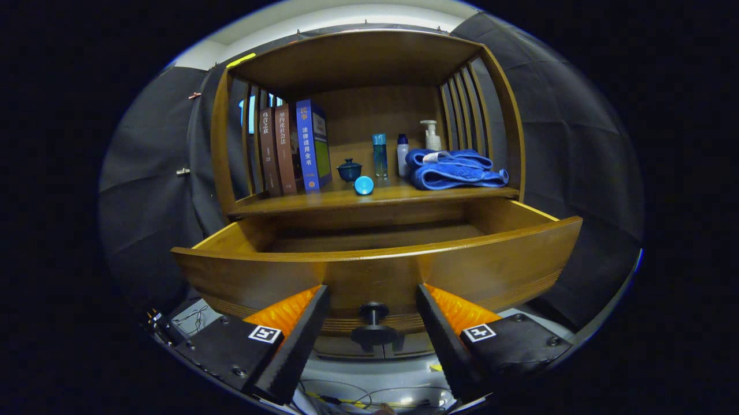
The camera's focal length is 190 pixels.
The tall blue bottle at pixel (379, 154) — depth, in centimeters?
48.5 centimetres.
checking depth order, the surface at (318, 173) or the wooden drawer at pixel (473, 265) nearer the camera?
The wooden drawer at pixel (473, 265).
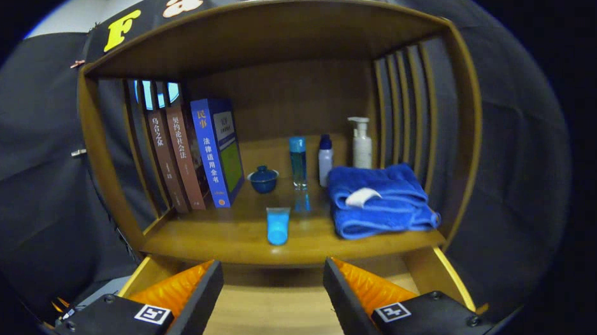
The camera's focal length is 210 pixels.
The tall blue bottle at pixel (298, 162) — depth, in centimeters?
47.4 centimetres.
